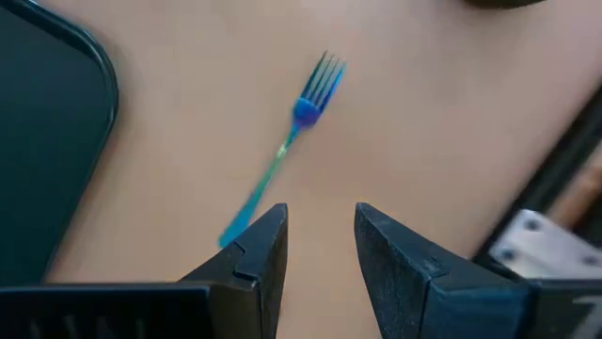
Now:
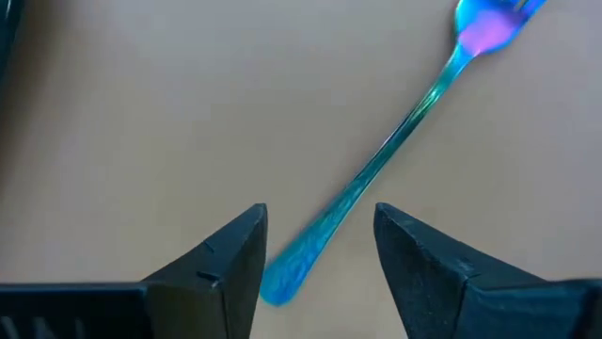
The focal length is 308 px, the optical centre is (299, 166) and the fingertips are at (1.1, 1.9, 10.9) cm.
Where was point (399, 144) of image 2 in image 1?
[272, 172]
